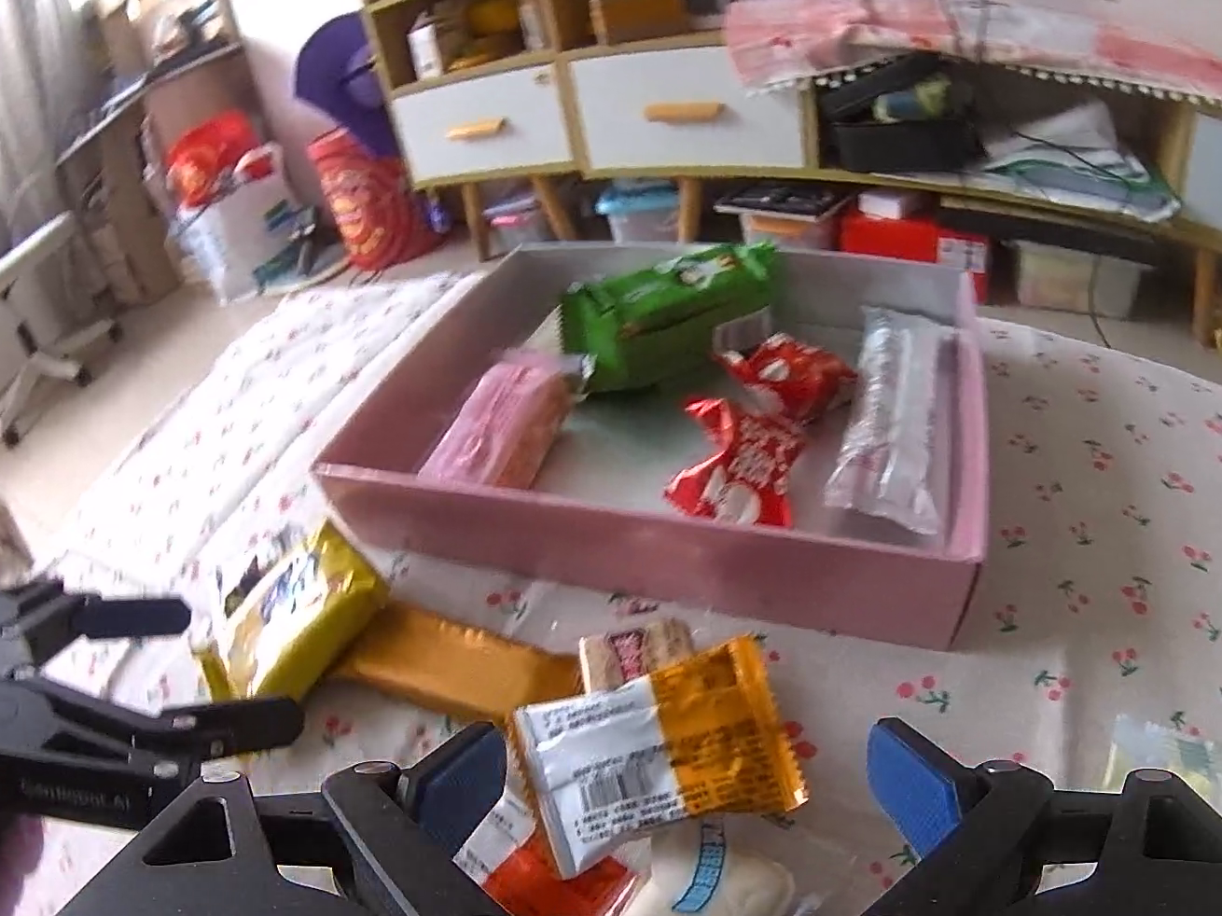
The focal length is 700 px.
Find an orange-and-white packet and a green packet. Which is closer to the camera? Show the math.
Orange-and-white packet: at (659, 758), depth ≈ 17.7 cm
Green packet: at (668, 317), depth ≈ 29.2 cm
Comparison: 17.7 < 29.2
Closer: orange-and-white packet
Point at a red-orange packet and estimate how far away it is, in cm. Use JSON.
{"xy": [557, 885], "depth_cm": 17.5}
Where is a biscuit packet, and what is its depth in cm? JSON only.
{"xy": [636, 653], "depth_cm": 21.0}
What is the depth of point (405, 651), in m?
0.23
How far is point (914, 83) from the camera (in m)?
0.72
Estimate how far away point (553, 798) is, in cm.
17.7
